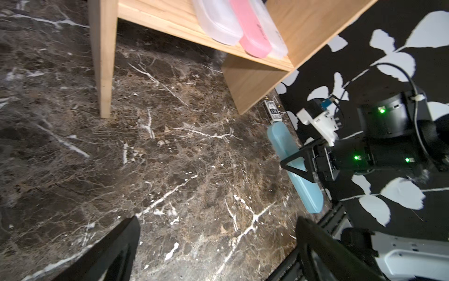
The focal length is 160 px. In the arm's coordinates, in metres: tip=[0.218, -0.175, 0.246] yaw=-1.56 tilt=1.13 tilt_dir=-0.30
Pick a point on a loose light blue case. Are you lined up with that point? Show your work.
Loose light blue case: at (308, 189)
Spot straight below the gripper: (143, 237)
Offset right in the image ≈ 0.294 m
Offset up in the image ≈ 0.086 m
Image right, in the arm's axes = (cos(yaw), sin(yaw)) = (cos(-1.56), sin(-1.56)) = (0.011, -1.000)
Image up, in the arm's axes = (-sin(yaw), cos(yaw)) = (1.000, 0.011)
Move = offset right × image right + offset up × image up = 0.294 × (0.011, -1.000) + 0.086 × (1.000, 0.011) = (0.089, -0.293) m
Goal = tip + move = (0.218, -0.175) + (0.089, -0.293) = (0.307, -0.468) m
Distance to move = √(0.089² + (-0.293)²) = 0.306 m
Lined up (within 0.02 m)? 0.306 ≥ 0.02, so no
